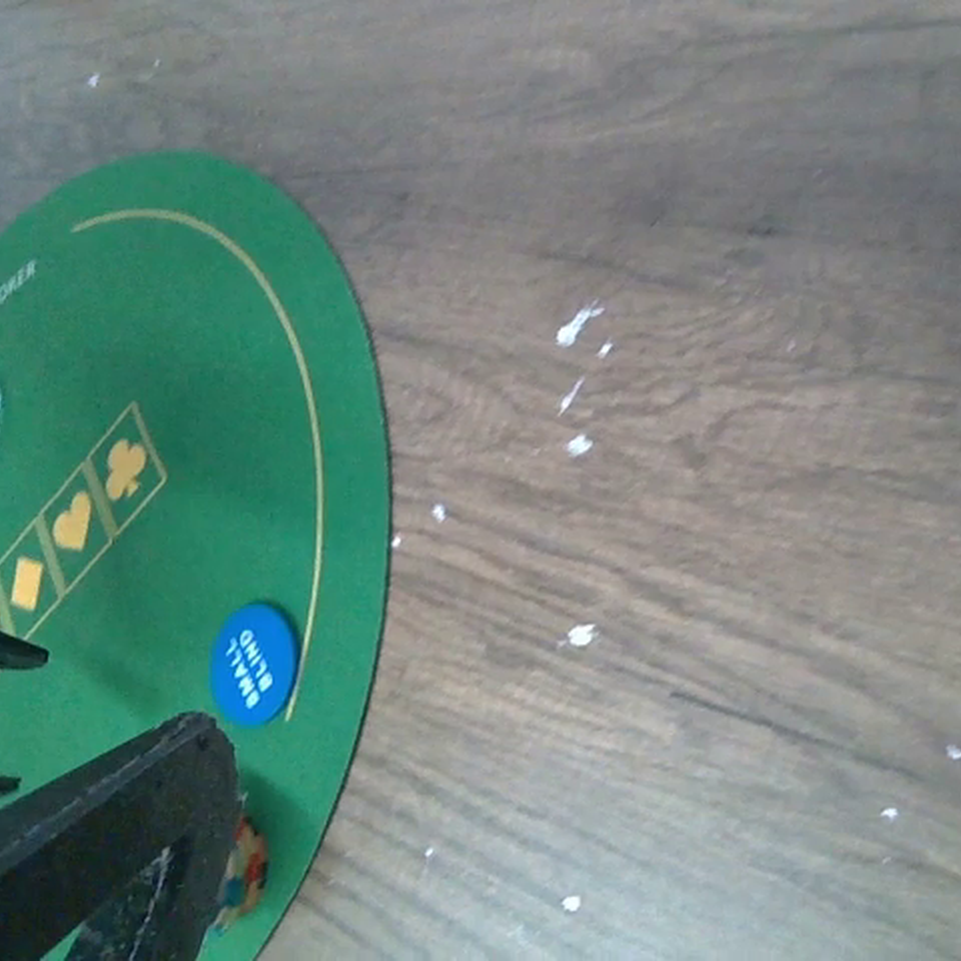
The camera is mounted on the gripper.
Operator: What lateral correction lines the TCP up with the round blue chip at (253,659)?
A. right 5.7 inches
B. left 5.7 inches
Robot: B.
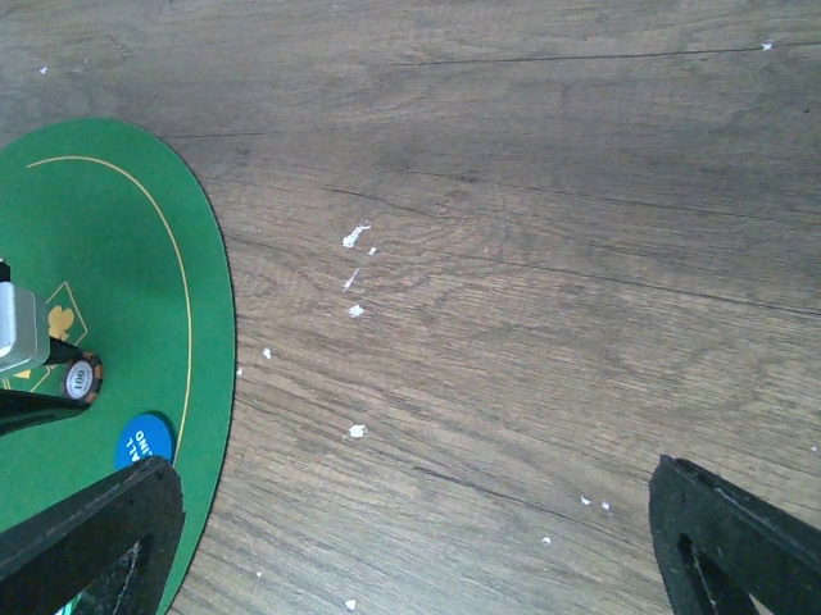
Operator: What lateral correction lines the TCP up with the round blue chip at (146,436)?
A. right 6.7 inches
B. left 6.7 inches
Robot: B.
